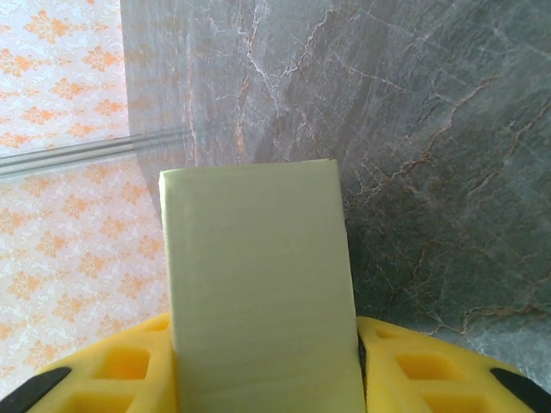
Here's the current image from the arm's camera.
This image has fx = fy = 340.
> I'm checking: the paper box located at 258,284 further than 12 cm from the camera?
No.
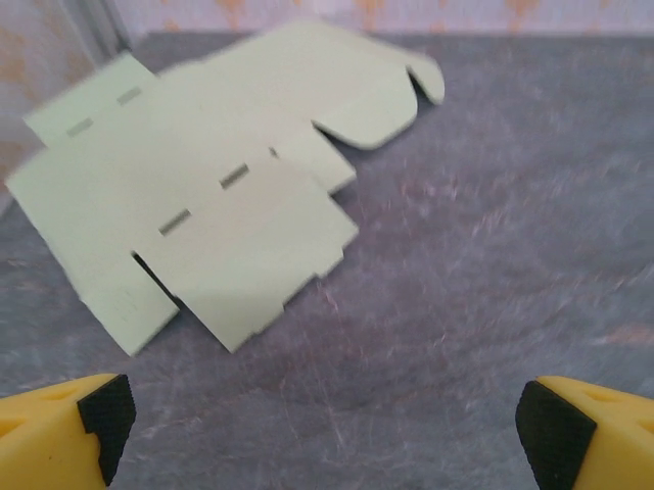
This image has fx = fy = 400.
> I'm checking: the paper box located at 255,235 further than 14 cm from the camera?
Yes.
